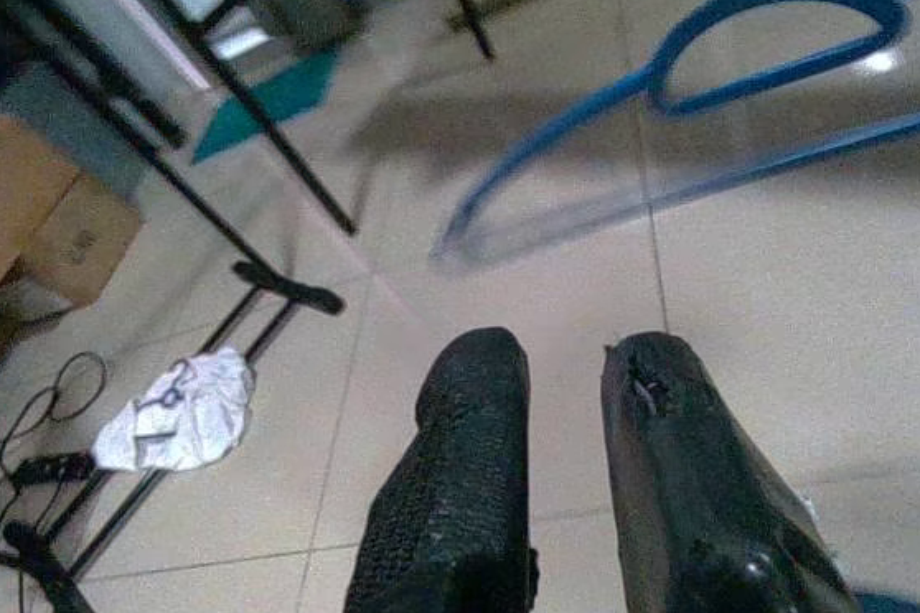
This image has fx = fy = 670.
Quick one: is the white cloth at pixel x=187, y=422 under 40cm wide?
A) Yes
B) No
A) Yes

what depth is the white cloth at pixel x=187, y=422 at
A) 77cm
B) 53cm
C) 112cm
C) 112cm

